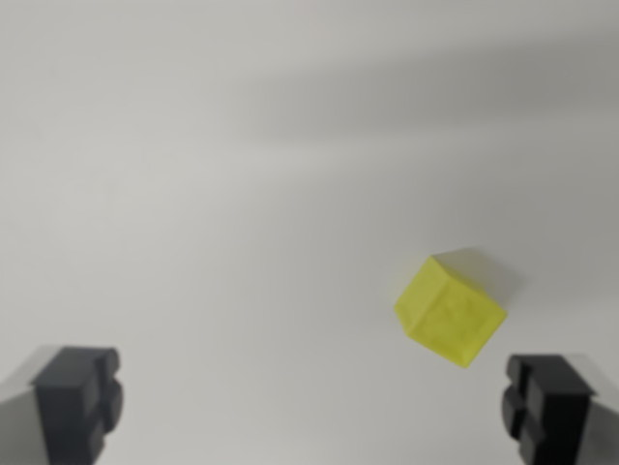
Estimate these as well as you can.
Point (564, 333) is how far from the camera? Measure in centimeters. 43cm.
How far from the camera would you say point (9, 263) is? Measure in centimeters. 40cm.
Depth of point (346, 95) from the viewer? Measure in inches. 15in.
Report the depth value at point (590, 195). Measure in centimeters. 40cm.
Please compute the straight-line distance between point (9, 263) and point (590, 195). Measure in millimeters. 474mm.
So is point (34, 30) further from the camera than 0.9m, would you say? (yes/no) No.
